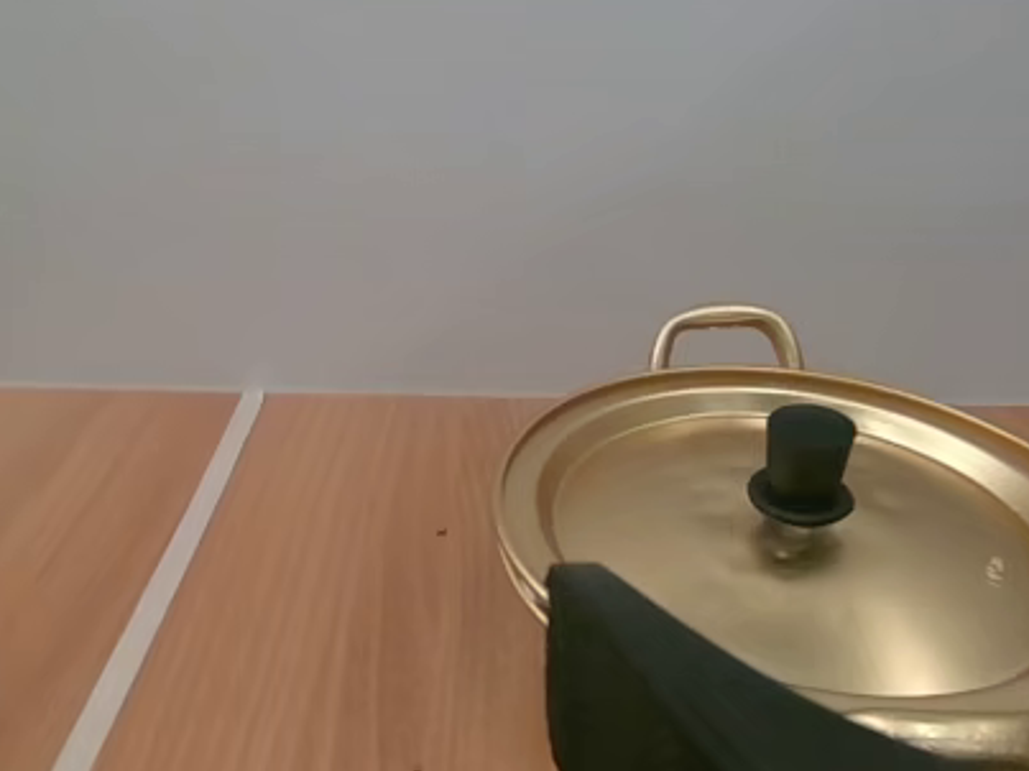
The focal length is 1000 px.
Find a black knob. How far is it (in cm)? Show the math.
Pixel: (797, 491)
Edge pixels: (801, 404), (801, 524)
Apparent size = 524 - 404 = 120 px
True size ~ 3.3 cm
Distance = focal length * true size / apparent size = 1000 * 3.3 / 120 = 27.5 cm
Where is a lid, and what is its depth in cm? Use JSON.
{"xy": [882, 550], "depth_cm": 26.3}
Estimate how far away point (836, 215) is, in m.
0.445
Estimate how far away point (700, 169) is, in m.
0.444
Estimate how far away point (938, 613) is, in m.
0.243
